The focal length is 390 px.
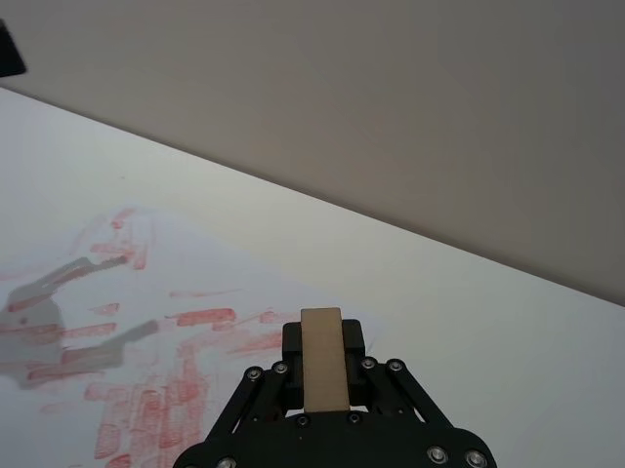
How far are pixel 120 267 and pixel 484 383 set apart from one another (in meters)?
0.290

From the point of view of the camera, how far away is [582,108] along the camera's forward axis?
0.292m

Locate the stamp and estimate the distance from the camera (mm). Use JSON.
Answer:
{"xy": [322, 372], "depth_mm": 145}

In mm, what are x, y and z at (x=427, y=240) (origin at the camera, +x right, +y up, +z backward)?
(108, -6, -366)

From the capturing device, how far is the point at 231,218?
375mm

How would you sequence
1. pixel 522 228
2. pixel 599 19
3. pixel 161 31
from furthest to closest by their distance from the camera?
1. pixel 161 31
2. pixel 522 228
3. pixel 599 19

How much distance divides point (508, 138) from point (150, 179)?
0.359 m

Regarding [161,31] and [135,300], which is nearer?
[135,300]

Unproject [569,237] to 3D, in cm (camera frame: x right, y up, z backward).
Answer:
(22.6, -0.3, -33.7)

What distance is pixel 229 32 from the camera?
0.398m

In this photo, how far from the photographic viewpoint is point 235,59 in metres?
0.409

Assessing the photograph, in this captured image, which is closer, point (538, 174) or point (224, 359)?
point (224, 359)

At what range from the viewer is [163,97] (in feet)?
1.567

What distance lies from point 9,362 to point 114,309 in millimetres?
67

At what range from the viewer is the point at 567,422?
0.240m

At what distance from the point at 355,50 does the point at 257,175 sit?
0.603 feet

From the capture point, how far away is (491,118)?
32.3 cm

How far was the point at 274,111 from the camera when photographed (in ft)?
1.360
